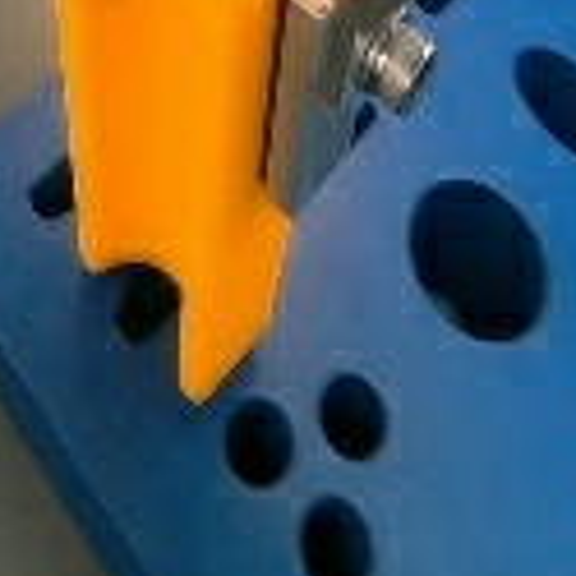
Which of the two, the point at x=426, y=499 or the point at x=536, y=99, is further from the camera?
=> The point at x=536, y=99 lies farther out.
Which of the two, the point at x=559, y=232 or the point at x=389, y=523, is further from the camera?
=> The point at x=559, y=232 lies farther out.
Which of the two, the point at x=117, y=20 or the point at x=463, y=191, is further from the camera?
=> The point at x=463, y=191 lies farther out.
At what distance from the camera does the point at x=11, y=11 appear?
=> 0.288 m or so.
